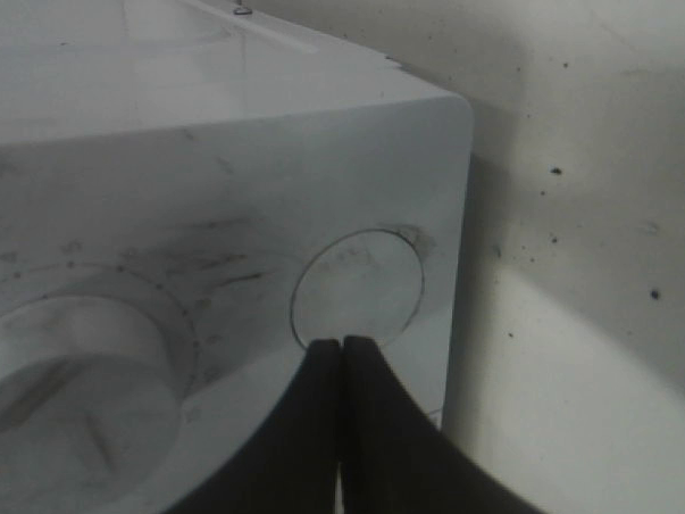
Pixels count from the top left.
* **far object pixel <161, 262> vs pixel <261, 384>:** pixel <261, 384>
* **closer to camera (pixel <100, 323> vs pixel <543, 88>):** pixel <100, 323>
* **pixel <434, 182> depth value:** 13.2 cm
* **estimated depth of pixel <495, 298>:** 16.4 cm
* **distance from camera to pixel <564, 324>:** 14.1 cm
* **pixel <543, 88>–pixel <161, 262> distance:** 9.4 cm
